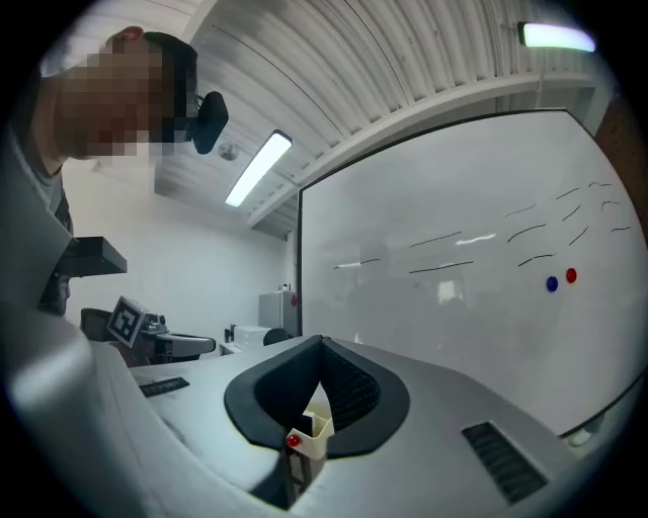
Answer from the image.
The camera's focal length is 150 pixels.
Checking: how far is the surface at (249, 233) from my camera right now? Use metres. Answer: 2.780
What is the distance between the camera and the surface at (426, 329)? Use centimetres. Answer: 26.1
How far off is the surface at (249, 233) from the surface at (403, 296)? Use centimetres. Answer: 302.0
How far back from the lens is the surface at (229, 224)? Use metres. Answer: 2.492
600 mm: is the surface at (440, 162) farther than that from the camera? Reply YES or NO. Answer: NO
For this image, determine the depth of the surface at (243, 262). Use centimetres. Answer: 255.6
